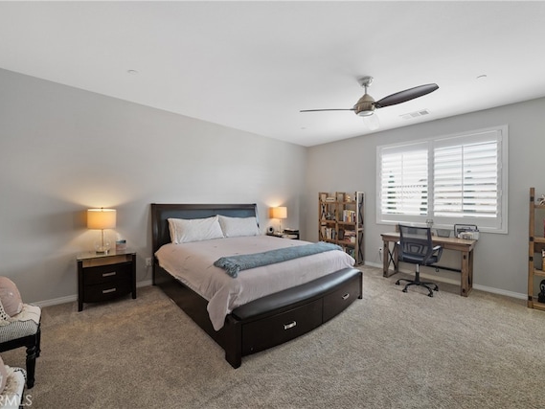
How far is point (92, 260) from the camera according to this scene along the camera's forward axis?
9.86 feet

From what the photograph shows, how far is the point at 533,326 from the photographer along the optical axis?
2629 mm

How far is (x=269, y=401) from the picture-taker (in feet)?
5.34

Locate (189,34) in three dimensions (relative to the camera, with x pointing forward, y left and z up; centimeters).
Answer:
(212, 73, 148)

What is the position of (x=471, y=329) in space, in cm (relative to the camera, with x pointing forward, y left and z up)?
(257, -210, -131)

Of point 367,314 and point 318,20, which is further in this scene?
point 367,314

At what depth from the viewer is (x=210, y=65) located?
2588 millimetres

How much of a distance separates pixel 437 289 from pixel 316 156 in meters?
3.76

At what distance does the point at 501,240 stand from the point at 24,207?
632cm

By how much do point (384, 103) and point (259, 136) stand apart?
10.3 ft

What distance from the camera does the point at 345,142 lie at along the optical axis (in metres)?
5.51

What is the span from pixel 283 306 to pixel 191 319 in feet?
3.95

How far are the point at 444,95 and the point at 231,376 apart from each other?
158 inches

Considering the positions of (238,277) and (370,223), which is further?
(370,223)

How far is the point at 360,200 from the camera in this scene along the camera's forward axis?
5089mm

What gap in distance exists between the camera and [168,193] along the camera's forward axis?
401 centimetres

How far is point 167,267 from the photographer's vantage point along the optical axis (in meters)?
3.26

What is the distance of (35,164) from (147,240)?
1626mm

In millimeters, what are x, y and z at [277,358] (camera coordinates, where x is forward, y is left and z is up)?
(2065, -41, -1305)

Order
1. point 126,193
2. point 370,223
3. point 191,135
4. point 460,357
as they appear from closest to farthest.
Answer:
point 460,357, point 126,193, point 191,135, point 370,223

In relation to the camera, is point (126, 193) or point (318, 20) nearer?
point (318, 20)

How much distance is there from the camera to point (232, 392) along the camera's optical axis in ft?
5.59

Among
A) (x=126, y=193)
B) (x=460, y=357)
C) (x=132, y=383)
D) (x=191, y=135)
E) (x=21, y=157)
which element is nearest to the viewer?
(x=132, y=383)
